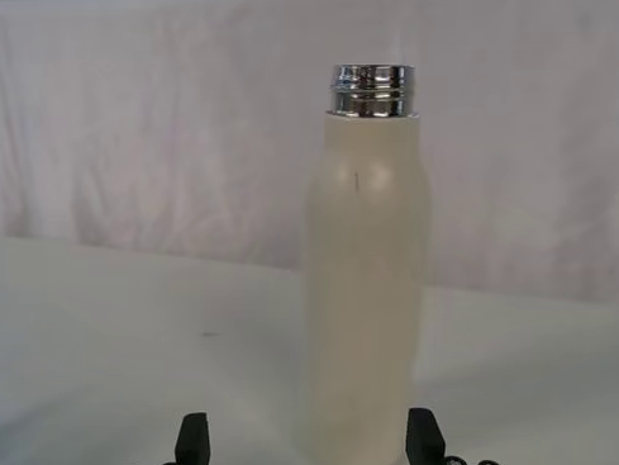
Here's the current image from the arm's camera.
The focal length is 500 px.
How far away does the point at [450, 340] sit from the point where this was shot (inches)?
approximately 17.4 in
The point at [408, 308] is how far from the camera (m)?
approximately 0.255 m
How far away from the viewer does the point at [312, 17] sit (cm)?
approximately 54.8 cm
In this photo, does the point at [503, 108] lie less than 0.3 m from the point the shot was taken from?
no
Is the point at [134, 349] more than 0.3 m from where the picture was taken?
yes
